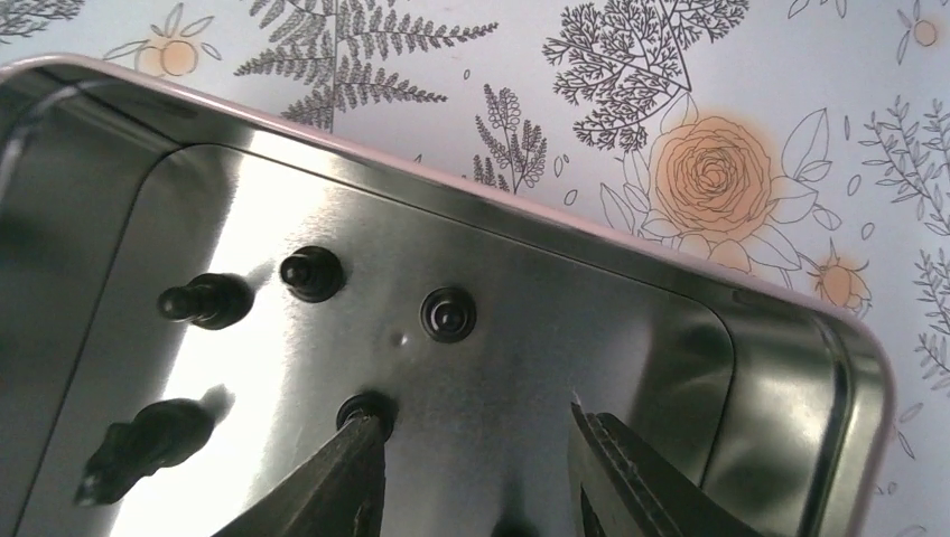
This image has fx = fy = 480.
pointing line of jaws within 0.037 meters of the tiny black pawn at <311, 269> no
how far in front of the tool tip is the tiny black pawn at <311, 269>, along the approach roughly 0.032 meters
